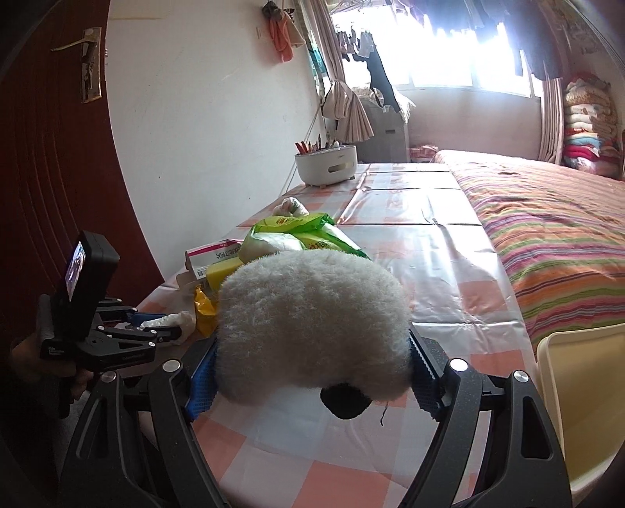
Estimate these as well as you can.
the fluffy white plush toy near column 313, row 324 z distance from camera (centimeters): 8.6
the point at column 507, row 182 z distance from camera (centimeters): 55.8
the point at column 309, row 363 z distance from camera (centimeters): 8.3
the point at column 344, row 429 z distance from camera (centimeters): 14.2
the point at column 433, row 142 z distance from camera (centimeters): 217.2
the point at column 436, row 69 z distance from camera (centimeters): 173.5
